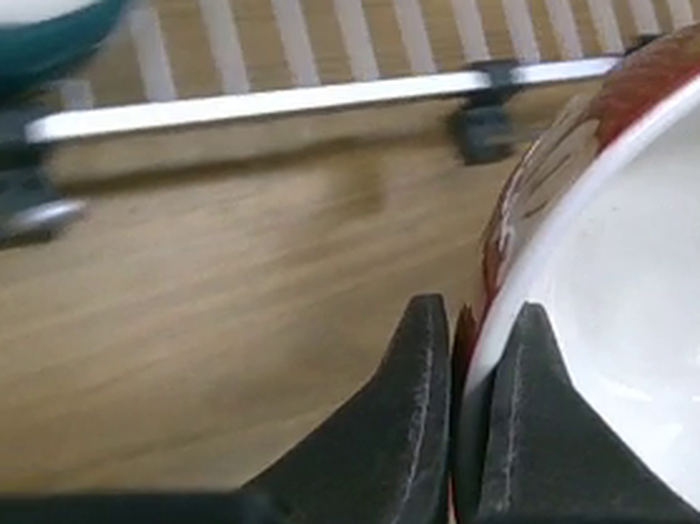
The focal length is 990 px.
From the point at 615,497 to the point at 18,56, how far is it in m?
0.20

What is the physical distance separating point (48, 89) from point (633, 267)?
157 mm

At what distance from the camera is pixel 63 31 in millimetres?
239

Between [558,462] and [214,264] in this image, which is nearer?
[558,462]

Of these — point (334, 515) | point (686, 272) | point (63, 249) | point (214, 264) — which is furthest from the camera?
point (214, 264)

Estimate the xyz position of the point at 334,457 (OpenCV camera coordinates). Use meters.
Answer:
(-0.001, 0.017, 0.090)

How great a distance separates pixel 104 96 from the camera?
333 millimetres

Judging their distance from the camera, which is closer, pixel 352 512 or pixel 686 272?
pixel 352 512

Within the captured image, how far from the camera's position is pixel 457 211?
0.39 m

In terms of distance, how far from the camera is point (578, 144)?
0.393 feet

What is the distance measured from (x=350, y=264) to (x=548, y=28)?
0.15m

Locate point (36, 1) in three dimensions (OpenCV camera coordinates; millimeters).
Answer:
(-68, -58, 229)

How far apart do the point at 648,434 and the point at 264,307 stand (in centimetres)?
18.5

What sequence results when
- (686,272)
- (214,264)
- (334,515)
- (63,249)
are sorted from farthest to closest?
(214,264), (63,249), (686,272), (334,515)

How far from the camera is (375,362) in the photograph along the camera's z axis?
1.196 ft

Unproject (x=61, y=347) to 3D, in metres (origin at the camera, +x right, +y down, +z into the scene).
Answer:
(-0.085, 0.025, 0.317)

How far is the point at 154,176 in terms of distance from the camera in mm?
337

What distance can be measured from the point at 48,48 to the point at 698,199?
15.4cm

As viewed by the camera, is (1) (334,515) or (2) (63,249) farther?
(2) (63,249)

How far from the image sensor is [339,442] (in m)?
0.09

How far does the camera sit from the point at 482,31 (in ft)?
1.35

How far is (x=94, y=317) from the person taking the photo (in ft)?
1.06

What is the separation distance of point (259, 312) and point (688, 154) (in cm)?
20.3
